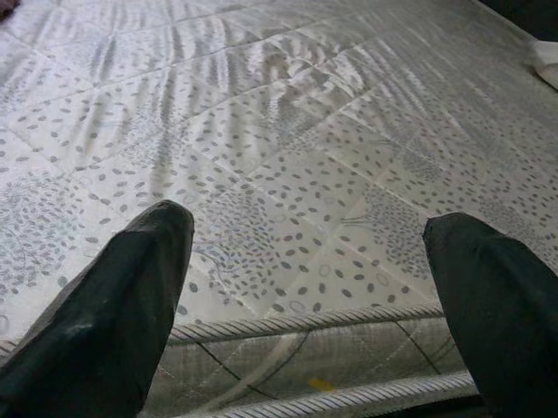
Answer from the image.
Operator: The spot at pixel [85, 102] is further than the spot at pixel [329, 366] by how much (centimetres)?
Robot: 10
Operator: Range to the spot at pixel [482, 203] (centimetres)?
Robot: 41
Operator: From the camera's point of view, which is nearer: the spot at pixel [525, 107] or the spot at pixel [109, 18]?
Robot: spot at pixel [109, 18]
Operator: In this picture, how far from the camera is the spot at pixel [21, 48] (centimetres)?
Robot: 40
Operator: What's the depth to the spot at pixel [418, 99] (centimetres)?
Robot: 57
Operator: How far is it from the spot at pixel [85, 102] over to the spot at pixel [329, 366] (centimetres)?
Robot: 34
